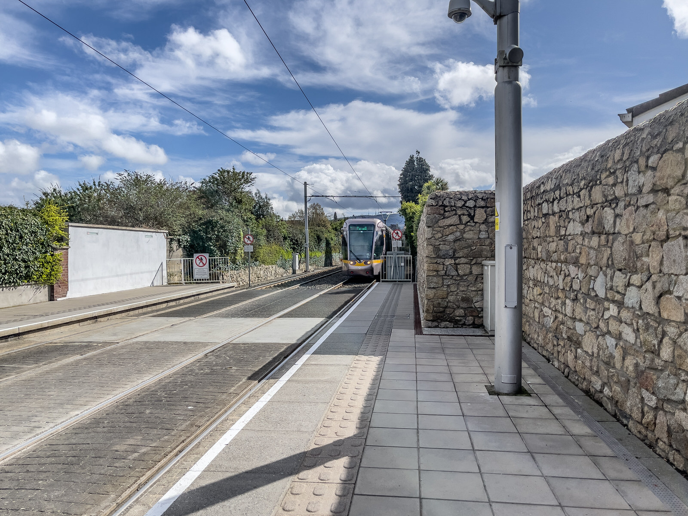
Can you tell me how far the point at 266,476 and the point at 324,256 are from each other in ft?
139

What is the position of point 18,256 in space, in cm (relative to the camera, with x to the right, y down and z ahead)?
(-946, -3, 1301)

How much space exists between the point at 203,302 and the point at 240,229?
11.2 metres

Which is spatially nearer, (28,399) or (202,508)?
(202,508)

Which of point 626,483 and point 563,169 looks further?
point 563,169

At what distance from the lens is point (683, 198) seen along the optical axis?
121 inches

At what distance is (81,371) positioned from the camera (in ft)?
21.3

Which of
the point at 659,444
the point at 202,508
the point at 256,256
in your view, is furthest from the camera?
the point at 256,256

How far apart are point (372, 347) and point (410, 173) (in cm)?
5833

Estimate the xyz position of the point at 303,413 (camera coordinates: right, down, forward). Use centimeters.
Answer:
(-41, 158, 455)

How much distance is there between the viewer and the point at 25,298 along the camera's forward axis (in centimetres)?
1341

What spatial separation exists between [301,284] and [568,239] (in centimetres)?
1805

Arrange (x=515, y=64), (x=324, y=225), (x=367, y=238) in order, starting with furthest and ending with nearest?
1. (x=324, y=225)
2. (x=367, y=238)
3. (x=515, y=64)

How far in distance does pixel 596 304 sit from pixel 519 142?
188 centimetres

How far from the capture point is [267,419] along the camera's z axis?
4426 millimetres

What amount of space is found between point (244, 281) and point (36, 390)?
66.0ft

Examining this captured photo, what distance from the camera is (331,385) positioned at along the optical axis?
5457 millimetres

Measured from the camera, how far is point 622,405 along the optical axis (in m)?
4.00

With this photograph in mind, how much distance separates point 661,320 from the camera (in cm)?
336

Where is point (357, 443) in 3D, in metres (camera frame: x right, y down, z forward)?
(0.11, 1.56, 3.76)

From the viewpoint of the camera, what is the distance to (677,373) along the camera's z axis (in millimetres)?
3178

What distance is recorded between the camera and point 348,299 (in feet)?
51.0

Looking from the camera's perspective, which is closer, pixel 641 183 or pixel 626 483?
pixel 626 483
